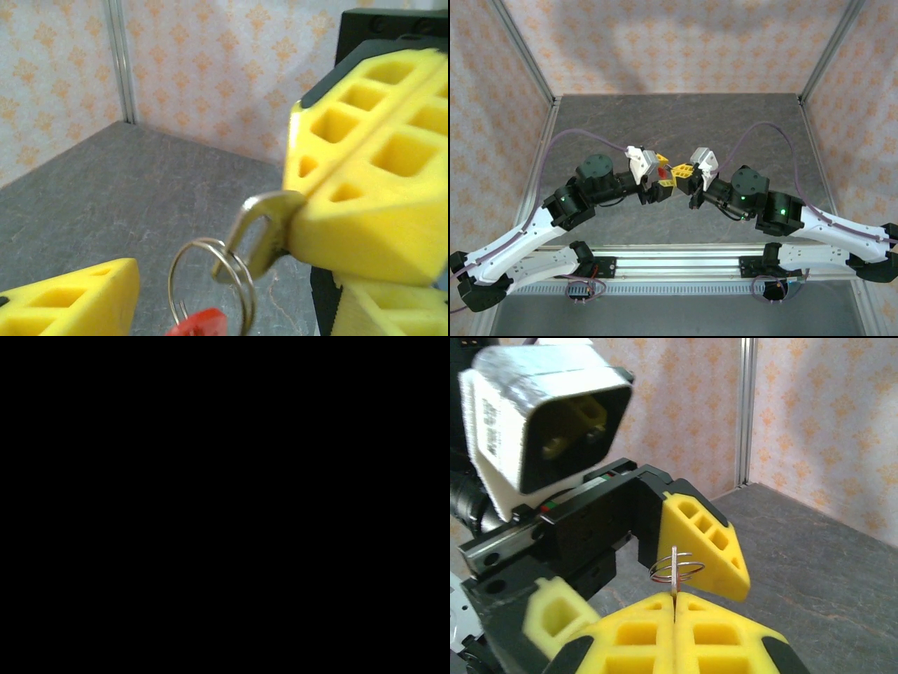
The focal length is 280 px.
Prompt: What's farther from the viewpoint: point 359,16 or point 169,45?
Response: point 169,45

Prompt: Compared with point 47,136, is point 372,300 farther from the camera?
Response: no

Prompt: Relative to the camera, is point 148,63 farther off than point 174,287?
Response: yes

Prompt: In this picture, how far from the camera is point 339,258 in millimeters? Number only.
Response: 64

Prompt: how far is it point 359,16 to point 47,136
Report lengths in millimeters. Number only.
Response: 774

Prompt: dist point 339,258 to point 148,63 in millimeters? Number only.
Response: 857

